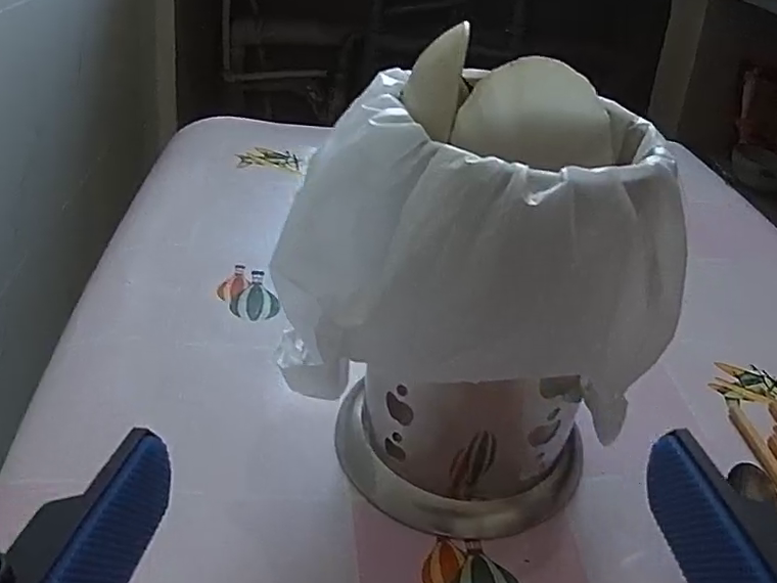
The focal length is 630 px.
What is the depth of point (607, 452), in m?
0.297
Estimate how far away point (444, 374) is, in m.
0.174
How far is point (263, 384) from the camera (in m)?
0.315
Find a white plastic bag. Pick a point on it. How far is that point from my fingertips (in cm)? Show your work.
Where the fingertips would meet: pixel (400, 436), depth: about 13.1 cm
White plastic bag: pixel (431, 259), depth: about 16.6 cm
Ahead = object depth - fingertip depth = 16.6 - 13.1 = 3.5 cm
Right of the fingertips: about 0.8 cm
Down from the fingertips: about -3.8 cm
Distance = sqrt(ahead^2 + right^2 + down^2) = sqrt(3.5^2 + 0.8^2 + (-3.8)^2) = 5.2 cm
